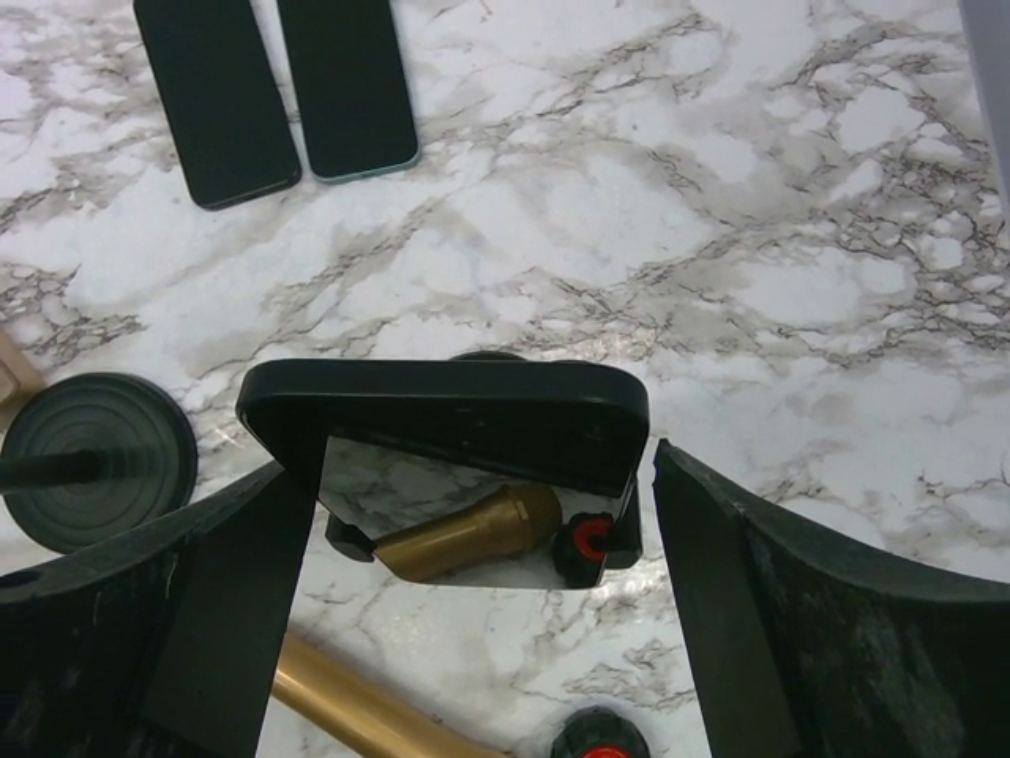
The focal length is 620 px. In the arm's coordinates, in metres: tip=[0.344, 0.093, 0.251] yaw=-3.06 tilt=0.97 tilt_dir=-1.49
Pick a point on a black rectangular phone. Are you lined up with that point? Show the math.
Black rectangular phone: at (442, 414)
Spot straight below the gripper: (483, 464)
Gap right in the image ≈ -0.005 m
Gap up in the image ≈ 0.010 m
Image right, in the arm's axes = (cos(yaw), sin(yaw)) = (cos(-3.06), sin(-3.06)) = (-0.997, -0.082)
Image up, in the arm's axes = (-sin(yaw), cos(yaw)) = (0.082, -0.997)
Move = gap right × image right + gap up × image up = -0.005 × (-0.997, -0.082) + 0.010 × (0.082, -0.997) = (0.006, -0.010) m
New position = tip + move = (0.344, 0.093) + (0.006, -0.010) = (0.350, 0.083) m
Length of the move = √(0.006² + (-0.010)²) = 0.012 m
Lined up (within 0.02 m)? 0.012 < 0.02, so yes
